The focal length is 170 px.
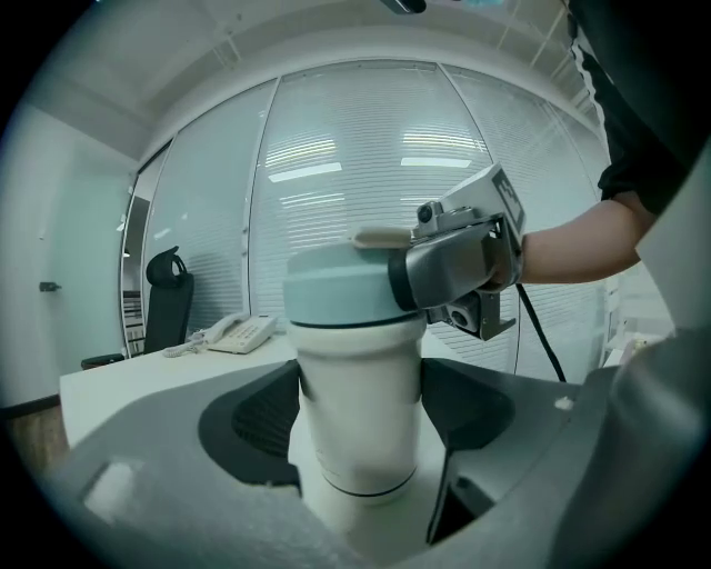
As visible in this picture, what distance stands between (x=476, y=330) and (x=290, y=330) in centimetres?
14.2

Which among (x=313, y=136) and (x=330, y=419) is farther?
(x=313, y=136)

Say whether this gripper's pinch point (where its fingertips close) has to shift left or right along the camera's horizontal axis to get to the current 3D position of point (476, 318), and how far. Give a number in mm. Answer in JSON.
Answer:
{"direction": "right", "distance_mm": 89}

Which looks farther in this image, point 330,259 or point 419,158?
point 419,158

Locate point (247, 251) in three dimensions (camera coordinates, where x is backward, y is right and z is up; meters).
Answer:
(-0.588, -0.443, 0.116)

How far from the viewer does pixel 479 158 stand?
552mm

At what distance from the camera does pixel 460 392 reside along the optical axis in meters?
0.056

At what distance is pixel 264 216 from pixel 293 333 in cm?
70.4

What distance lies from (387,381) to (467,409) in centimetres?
3.6

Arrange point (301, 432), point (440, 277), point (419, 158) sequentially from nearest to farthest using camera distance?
point (440, 277) < point (301, 432) < point (419, 158)

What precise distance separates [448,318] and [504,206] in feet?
0.382

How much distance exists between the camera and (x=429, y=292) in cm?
6.5

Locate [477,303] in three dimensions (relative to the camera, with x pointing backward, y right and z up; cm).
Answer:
(-12.1, 9.7, -1.9)

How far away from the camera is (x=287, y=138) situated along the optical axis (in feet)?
2.010

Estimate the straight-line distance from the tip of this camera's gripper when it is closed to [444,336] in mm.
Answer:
541

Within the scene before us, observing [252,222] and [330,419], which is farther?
[252,222]

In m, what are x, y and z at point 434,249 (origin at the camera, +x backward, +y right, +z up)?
(-0.064, 0.031, 0.013)

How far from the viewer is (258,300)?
1.975 ft

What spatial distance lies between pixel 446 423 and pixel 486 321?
91mm

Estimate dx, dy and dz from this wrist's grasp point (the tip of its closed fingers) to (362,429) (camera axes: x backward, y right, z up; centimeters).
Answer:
(4.3, -0.6, -2.1)

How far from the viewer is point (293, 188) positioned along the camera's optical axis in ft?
1.977

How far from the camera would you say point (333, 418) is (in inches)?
2.76

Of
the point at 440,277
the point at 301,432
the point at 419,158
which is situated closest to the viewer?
the point at 440,277

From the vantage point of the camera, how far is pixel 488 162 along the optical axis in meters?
0.548

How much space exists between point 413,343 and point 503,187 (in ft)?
0.429

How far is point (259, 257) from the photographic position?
1.986ft

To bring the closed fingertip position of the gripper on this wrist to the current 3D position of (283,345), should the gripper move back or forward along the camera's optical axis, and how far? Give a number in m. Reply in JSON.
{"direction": "forward", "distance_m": 0.358}
